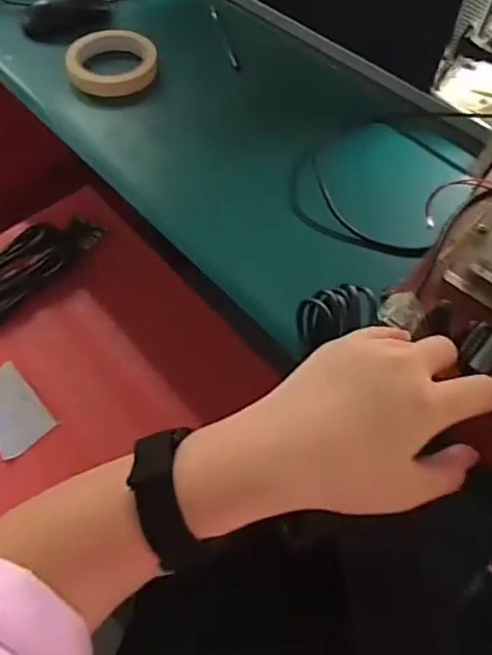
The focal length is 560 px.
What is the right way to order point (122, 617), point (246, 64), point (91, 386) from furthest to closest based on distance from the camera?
1. point (122, 617)
2. point (91, 386)
3. point (246, 64)

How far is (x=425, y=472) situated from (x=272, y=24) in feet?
1.852

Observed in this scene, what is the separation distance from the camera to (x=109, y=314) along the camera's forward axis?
733 millimetres

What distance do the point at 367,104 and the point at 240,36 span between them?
193mm

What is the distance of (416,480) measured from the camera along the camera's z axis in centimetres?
30.6

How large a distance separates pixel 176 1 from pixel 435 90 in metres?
0.365

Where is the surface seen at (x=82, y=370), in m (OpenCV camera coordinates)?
(-0.193, 0.038, 0.704)

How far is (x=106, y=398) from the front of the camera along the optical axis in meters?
0.690

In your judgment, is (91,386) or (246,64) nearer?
(246,64)

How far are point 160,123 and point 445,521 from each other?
56.2 cm

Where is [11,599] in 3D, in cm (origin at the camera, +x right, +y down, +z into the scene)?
(-11.0, 11.8, 30.8)

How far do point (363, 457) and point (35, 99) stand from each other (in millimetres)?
509

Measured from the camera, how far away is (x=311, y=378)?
0.304 metres

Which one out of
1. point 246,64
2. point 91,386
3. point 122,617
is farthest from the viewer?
point 122,617

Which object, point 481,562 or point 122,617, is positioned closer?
point 481,562

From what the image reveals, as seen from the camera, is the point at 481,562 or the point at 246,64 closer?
the point at 246,64

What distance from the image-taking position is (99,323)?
728mm

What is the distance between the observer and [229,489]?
0.295 metres

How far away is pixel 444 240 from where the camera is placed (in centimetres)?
42.4

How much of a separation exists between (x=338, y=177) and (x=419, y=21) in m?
0.274

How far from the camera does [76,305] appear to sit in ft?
2.411

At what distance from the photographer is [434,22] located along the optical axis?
0.612m

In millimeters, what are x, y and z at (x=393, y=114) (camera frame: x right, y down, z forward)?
(165, -238, 587)
